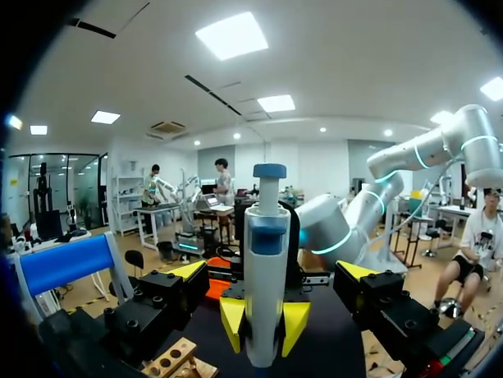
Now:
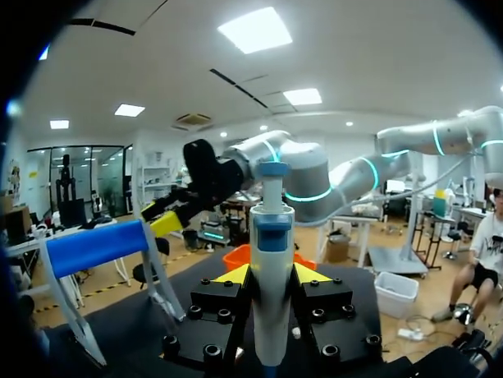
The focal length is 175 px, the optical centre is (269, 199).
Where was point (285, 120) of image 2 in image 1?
[258, 127]
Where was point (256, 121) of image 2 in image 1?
[230, 129]
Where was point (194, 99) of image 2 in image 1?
[168, 107]
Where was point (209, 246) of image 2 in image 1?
[184, 258]
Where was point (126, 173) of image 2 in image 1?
[101, 183]
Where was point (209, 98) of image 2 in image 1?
[183, 105]
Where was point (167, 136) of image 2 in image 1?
[142, 145]
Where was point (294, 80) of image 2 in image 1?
[269, 87]
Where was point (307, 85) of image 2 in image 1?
[281, 92]
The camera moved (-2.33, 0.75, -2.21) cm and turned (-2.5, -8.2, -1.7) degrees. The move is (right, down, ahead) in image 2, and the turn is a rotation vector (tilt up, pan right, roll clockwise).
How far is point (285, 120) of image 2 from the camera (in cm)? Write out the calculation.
In image 1: (258, 127)
Lens distortion: too large to triangulate
Estimated depth ~ 394.8 cm
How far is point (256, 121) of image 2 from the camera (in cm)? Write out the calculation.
In image 1: (230, 129)
Lens distortion: too large to triangulate
Estimated depth ~ 397.7 cm
